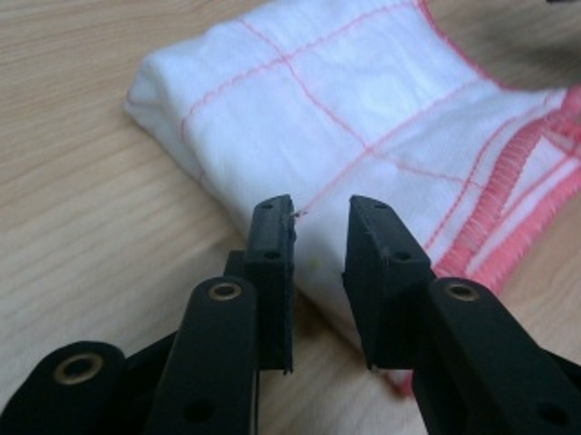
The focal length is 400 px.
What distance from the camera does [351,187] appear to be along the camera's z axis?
0.405ft

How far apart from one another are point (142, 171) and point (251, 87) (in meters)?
0.047

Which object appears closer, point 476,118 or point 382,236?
point 382,236

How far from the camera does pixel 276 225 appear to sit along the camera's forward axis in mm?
84

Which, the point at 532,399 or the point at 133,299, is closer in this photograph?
the point at 532,399

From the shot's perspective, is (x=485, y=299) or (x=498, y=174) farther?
(x=498, y=174)

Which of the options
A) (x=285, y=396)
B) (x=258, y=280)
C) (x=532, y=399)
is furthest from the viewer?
(x=285, y=396)

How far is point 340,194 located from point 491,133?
0.058m

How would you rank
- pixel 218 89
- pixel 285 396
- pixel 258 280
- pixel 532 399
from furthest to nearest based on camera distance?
pixel 218 89 → pixel 285 396 → pixel 258 280 → pixel 532 399

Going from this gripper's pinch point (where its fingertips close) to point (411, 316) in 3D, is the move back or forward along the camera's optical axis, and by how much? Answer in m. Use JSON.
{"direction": "back", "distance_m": 0.038}

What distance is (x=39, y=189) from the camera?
4.90 inches

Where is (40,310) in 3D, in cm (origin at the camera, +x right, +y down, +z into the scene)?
(-6.8, 2.6, 10.6)

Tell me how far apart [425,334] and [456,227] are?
0.050 meters

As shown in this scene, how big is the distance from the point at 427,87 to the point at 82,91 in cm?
13.3

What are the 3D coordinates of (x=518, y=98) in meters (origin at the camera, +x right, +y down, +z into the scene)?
(0.087, -0.046, 0.152)

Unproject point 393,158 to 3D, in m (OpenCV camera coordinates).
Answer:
(0.034, -0.020, 0.132)

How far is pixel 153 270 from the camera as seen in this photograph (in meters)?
0.117

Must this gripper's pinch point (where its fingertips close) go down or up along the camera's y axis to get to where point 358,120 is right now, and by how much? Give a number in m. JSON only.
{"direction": "up", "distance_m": 0.041}

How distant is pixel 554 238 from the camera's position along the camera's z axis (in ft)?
0.495

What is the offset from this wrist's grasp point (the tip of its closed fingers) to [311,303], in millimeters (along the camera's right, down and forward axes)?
(-1, 19, 6)

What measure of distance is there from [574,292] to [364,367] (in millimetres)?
85

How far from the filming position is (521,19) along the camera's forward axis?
237mm

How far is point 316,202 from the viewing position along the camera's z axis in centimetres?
11.4

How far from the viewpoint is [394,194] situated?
118 millimetres

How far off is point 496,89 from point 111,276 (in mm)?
165

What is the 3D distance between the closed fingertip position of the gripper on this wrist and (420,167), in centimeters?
4.4

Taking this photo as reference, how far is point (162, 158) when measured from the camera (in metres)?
0.139
